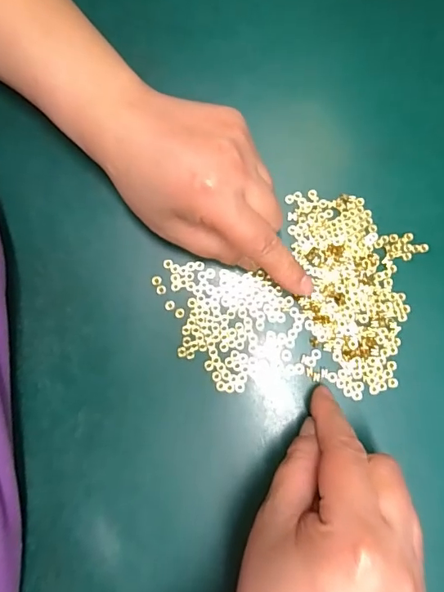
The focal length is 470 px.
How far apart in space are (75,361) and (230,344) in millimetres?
89

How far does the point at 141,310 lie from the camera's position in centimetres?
28.2

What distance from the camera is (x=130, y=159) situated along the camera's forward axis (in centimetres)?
23.6

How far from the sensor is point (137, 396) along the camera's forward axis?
0.281m

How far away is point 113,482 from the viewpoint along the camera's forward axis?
281 millimetres

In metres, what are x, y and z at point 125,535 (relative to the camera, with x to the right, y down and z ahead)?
(-0.049, 0.119, 0.280)

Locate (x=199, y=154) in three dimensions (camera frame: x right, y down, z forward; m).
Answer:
(-0.010, -0.074, 0.222)

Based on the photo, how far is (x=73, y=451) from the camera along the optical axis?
0.281 m

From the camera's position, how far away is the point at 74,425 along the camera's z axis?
0.923 ft

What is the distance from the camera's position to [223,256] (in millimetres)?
260

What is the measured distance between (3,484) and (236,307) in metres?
0.141

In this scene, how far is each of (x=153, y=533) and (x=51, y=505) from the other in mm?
56

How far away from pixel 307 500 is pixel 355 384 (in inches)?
2.80

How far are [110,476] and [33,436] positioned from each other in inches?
1.89

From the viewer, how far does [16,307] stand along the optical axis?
287mm

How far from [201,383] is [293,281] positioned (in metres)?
0.081

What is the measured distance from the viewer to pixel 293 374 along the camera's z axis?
278 millimetres

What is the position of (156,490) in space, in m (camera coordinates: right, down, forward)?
(-0.033, 0.097, 0.281)
